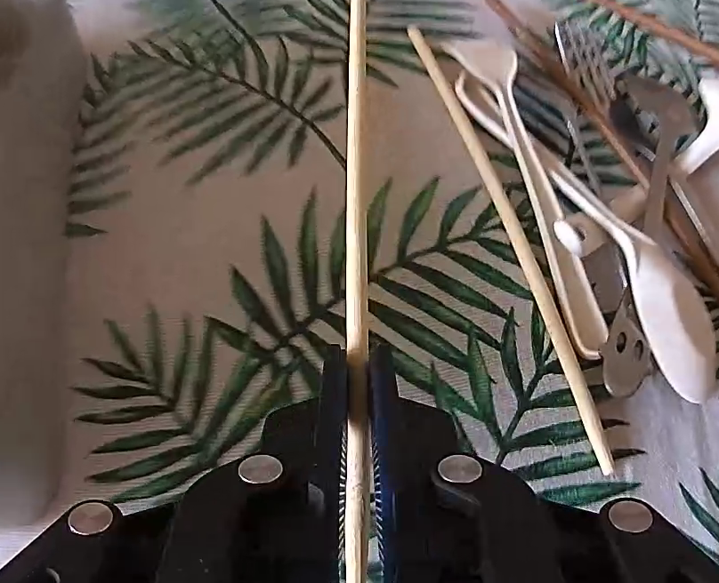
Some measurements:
Taking depth into account, the surface at [545, 285] and the surface at [115, 147] are 165 millimetres apart.
The depth of the surface at [375, 400] is 104 millimetres.
Along the camera's viewing axis, the surface at [212, 43] is 216 millimetres out.
In camera coordinates, the surface at [623, 379] has a depth of 157 millimetres.
From the lens, the surface at [95, 300] is about 166 millimetres away.
